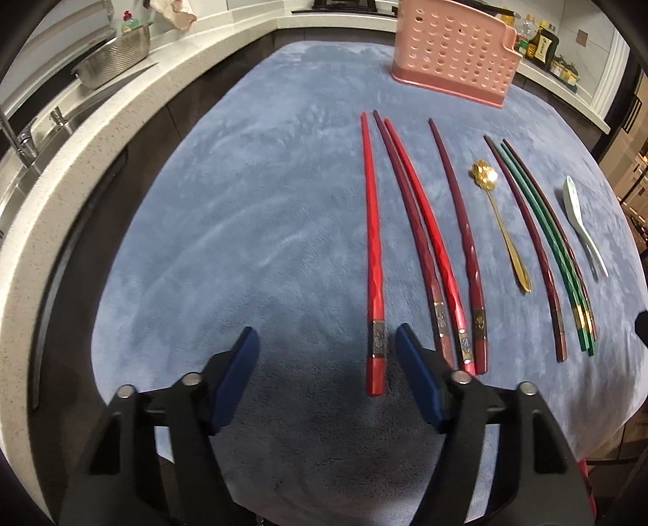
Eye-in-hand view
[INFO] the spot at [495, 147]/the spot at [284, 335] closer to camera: The spot at [284, 335]
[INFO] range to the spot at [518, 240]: 15.2 centimeters
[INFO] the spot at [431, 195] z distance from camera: 17.0 centimeters
